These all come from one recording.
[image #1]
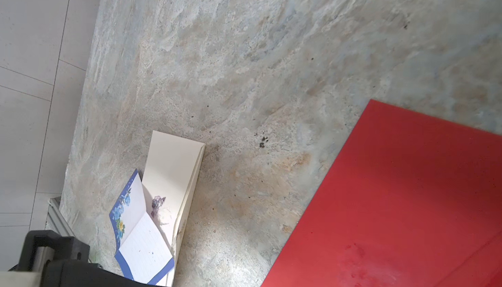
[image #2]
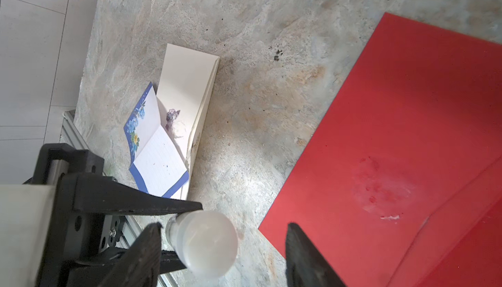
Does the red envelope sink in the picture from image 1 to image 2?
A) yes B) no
B) no

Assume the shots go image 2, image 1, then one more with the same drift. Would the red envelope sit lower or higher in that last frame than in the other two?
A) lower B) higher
A) lower

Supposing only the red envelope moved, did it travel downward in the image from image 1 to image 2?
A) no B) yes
A) no

